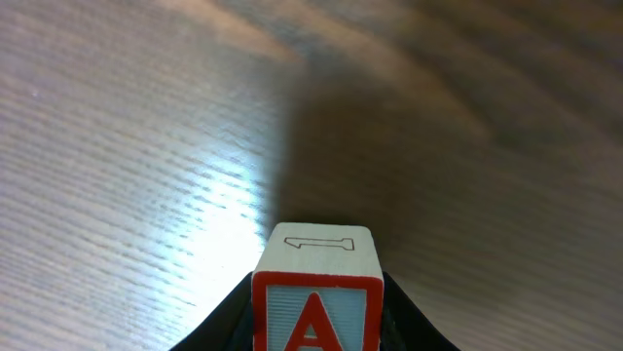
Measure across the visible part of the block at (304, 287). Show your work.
Physical size ≈ 2.9 cm
Endpoints: (252, 287), (383, 287)
Size in pixels = 383 - 252 = 131 px
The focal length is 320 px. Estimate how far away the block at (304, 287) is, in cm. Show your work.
Distance from the camera = focal length * physical size / size in pixels = 320 * 2.9 / 131 = 7.1 cm
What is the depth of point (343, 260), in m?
0.077
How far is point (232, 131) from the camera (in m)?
0.097
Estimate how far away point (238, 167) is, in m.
0.099
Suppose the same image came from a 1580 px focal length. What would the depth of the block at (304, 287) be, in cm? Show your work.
Distance from the camera = focal length * physical size / size in pixels = 1580 * 2.9 / 131 = 35.0 cm
